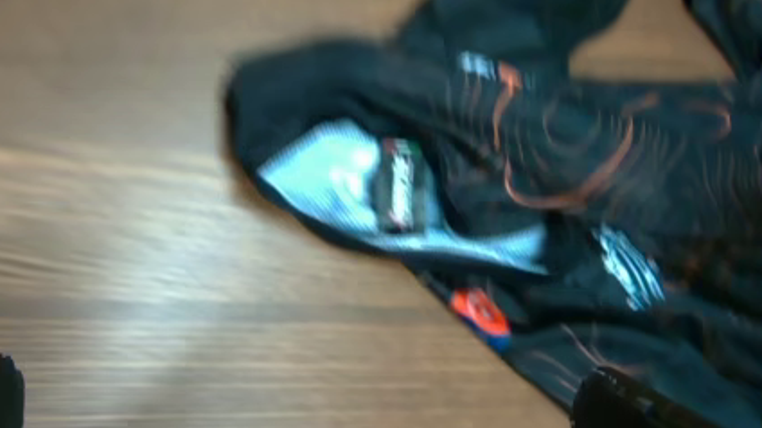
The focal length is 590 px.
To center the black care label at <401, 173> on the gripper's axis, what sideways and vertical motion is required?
right: 5.4 cm, down: 6.4 cm
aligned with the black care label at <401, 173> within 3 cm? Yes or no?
no
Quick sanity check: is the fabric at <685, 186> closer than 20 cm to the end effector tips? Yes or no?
no
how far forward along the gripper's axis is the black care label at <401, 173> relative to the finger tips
approx. 21.7 cm
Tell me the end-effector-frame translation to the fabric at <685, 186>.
right: 25.8 cm, down: 10.3 cm, forward: 27.9 cm
